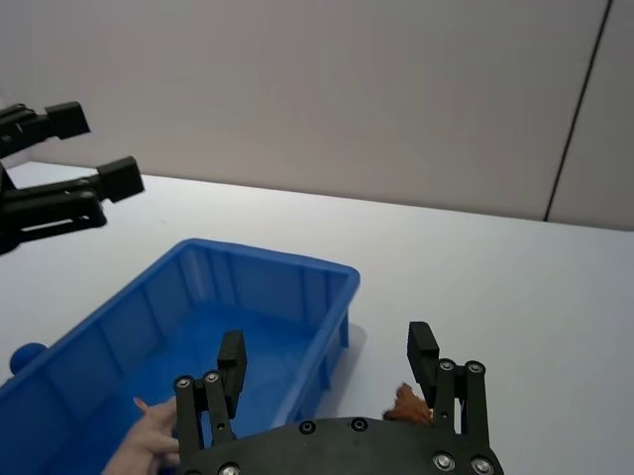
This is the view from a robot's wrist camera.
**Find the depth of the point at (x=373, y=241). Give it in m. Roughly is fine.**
0.49 m

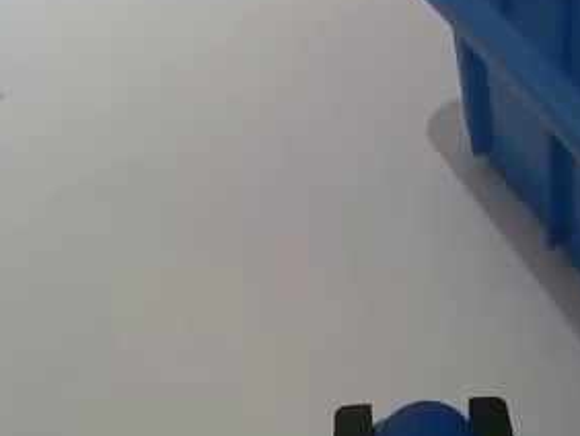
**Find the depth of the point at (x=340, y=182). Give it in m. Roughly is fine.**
0.27 m

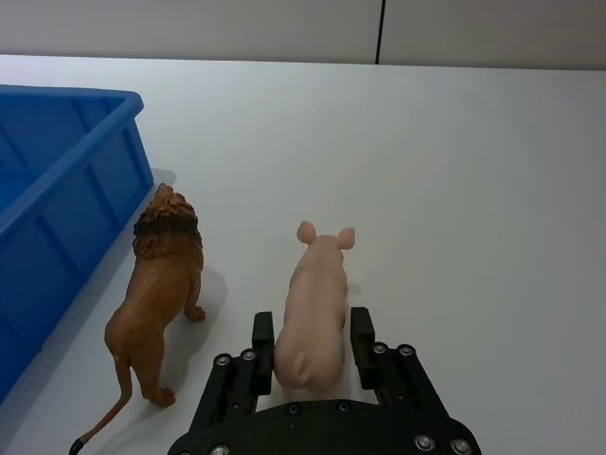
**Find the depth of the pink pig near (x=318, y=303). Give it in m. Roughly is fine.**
0.16 m

